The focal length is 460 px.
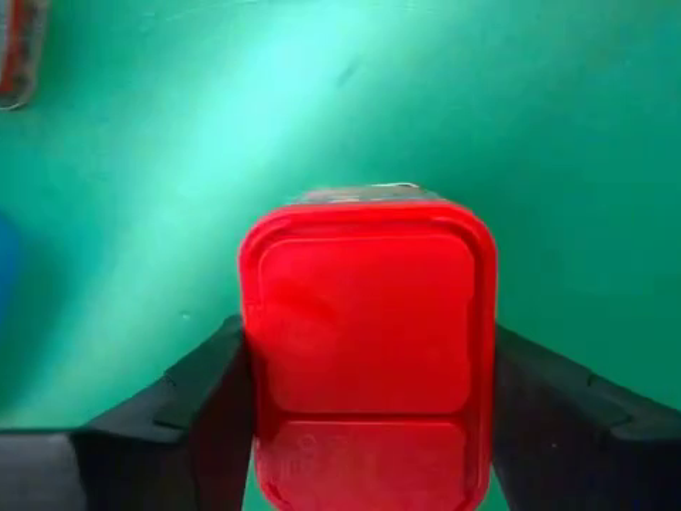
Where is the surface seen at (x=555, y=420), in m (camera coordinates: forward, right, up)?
(0.070, 0.032, -0.025)

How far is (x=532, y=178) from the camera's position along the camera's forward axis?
0.14 metres

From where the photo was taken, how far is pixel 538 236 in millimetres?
148

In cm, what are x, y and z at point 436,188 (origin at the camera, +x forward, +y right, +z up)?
(14.5, 3.0, 2.1)

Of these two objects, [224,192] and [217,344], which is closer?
[217,344]

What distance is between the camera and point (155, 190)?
145 mm

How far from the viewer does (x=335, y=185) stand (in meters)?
0.14

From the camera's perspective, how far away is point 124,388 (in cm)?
15.8

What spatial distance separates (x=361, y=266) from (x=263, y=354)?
25mm

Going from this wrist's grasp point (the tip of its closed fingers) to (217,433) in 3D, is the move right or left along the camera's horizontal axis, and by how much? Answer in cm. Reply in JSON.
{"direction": "left", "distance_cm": 2.3}

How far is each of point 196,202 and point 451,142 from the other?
0.08m

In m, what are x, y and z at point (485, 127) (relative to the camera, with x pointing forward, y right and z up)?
(0.141, 0.044, 0.039)

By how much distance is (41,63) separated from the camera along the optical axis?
137 mm

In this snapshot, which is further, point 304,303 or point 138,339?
point 138,339

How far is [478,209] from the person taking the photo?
0.481 ft

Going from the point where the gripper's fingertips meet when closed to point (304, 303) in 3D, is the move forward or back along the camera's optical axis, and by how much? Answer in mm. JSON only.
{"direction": "back", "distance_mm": 26}

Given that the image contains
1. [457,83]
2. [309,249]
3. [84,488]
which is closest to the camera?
[84,488]

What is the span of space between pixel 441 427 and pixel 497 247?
0.08 metres

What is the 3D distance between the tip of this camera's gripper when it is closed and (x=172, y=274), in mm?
74

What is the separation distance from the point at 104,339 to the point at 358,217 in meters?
0.12

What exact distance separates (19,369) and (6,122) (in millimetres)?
85

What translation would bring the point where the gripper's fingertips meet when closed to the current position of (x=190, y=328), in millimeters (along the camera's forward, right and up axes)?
(44, -56, -4)

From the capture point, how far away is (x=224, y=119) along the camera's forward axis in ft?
0.46

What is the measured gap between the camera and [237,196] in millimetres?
145

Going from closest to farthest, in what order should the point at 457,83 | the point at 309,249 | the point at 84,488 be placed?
1. the point at 84,488
2. the point at 309,249
3. the point at 457,83

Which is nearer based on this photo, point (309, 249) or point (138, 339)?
point (309, 249)

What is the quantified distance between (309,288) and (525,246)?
9.2 centimetres
